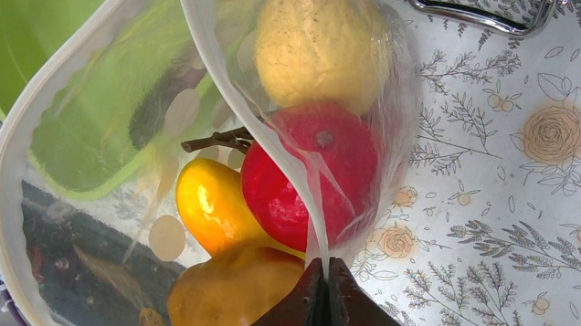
Q1. In a straight line, how far is the yellow fruit located at (322, 47) from the fingertips? Roughly is fine.
A1. about 0.10 m

Q2. If the gripper moves 0.1 m in the direction it points, is it still short of the red fruit located at (322, 131), or not? Answer yes or no.
A2. no

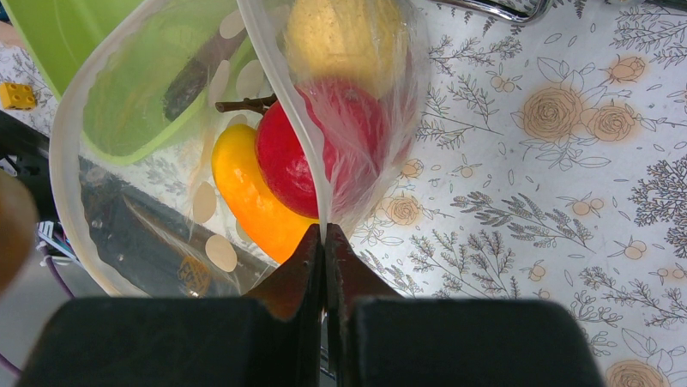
Q3. In a straight line, how far is the yellow fruit located at (346, 35) from the fingertips? Roughly is fine.
A3. about 0.10 m

Q4. If the gripper moves 0.1 m in the direction it points, is it still short of the red fruit located at (279, 159), or not? Answer yes or no.
A4. no

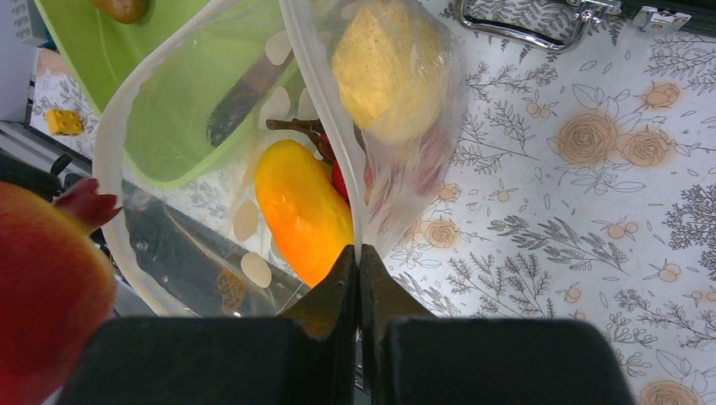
Q5. In a straight line, how far is the yellow fruit located at (304, 208) from the fingertips? Roughly is fine.
A5. about 0.09 m

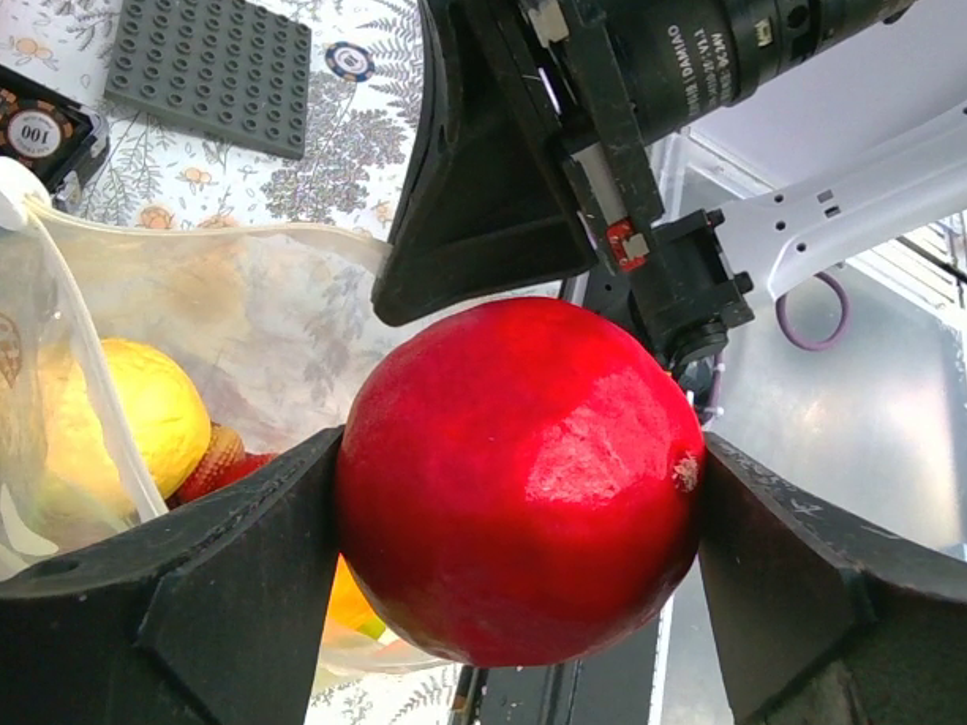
Q6. In a straight line, how far is the yellow fruit located at (79, 488) from the fingertips? Roughly is fine.
A6. about 0.18 m

